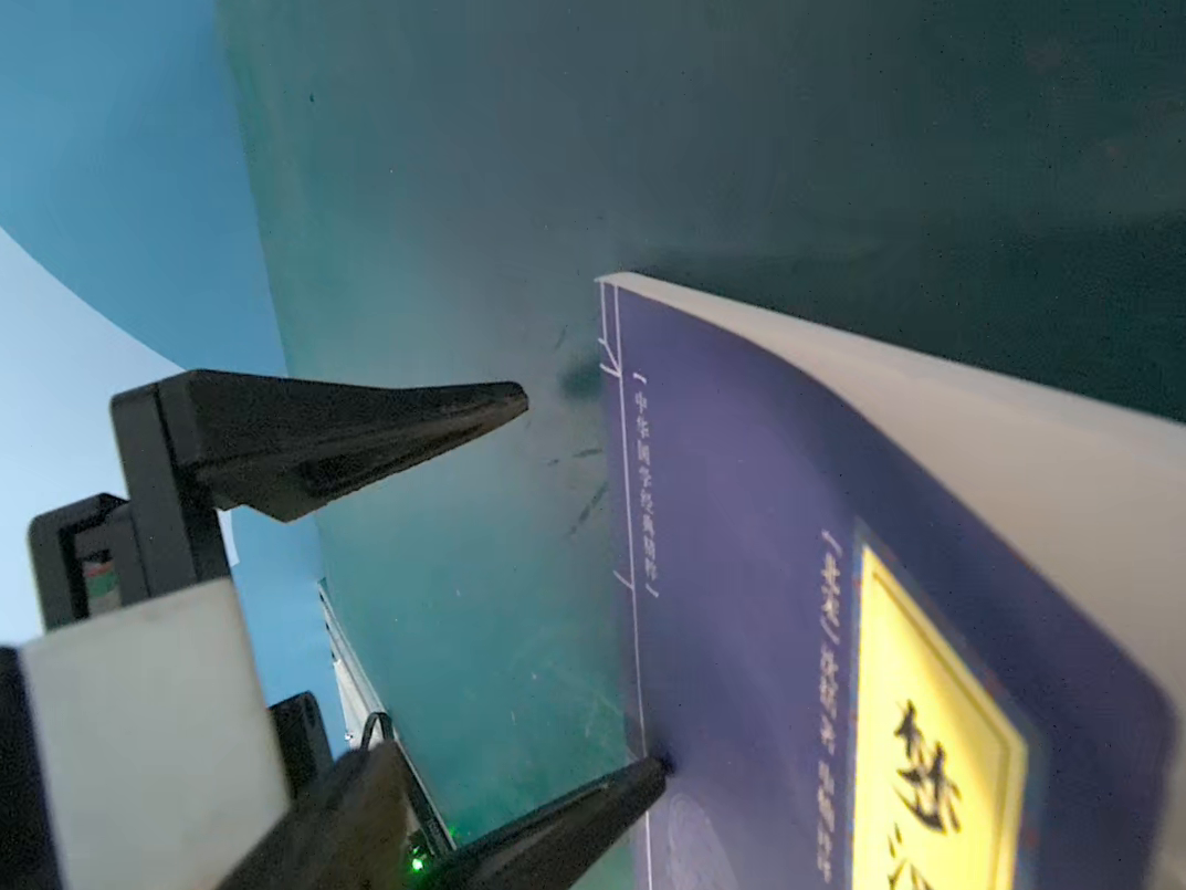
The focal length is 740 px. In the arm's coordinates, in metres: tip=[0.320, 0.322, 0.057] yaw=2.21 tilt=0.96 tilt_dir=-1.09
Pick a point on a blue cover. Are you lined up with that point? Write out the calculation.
Blue cover: at (758, 473)
Where the gripper would land if it went straight down: (869, 693)
Error right in the picture ≈ -0.028 m
Error up in the picture ≈ 0.024 m
Picture right, in the arm's axes = (cos(yaw), sin(yaw)) = (cos(2.21), sin(2.21)) = (-0.597, 0.803)
Picture up, in the arm's axes = (-sin(yaw), cos(yaw)) = (-0.803, -0.597)
Move = error right · picture right + error up · picture up = -0.028 · (-0.597, 0.803) + 0.024 · (-0.803, -0.597) = (-0.003, -0.037) m
Target = tip + move = (0.320, 0.322) + (-0.003, -0.037) = (0.317, 0.285) m
Length of the move = √((-0.003)² + (-0.037)²) = 0.037 m
Lined up (within 0.02 m)? 0.037 ≥ 0.02, so no
